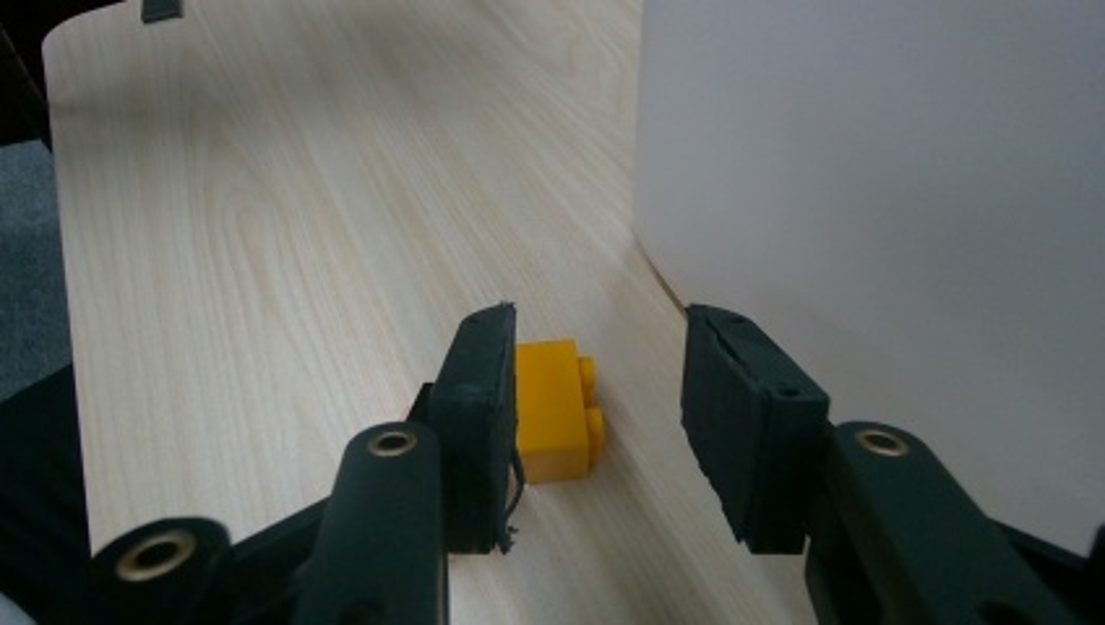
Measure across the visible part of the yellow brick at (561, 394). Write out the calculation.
Actual size: about 4.0 cm
Endpoints: (561, 339), (561, 480)
Size in pixels = 480 - 339 = 141 px
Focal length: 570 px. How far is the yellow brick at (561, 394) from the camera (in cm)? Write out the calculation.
Distance from the camera = focal length * actual size / size in pixels = 570 * 4.0 / 141 = 16.2 cm
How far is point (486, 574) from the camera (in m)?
0.158
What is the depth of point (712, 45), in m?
0.126
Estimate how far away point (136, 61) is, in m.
0.300
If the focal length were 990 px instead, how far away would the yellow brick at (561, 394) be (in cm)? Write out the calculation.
Distance from the camera = focal length * actual size / size in pixels = 990 * 4.0 / 141 = 28.1 cm
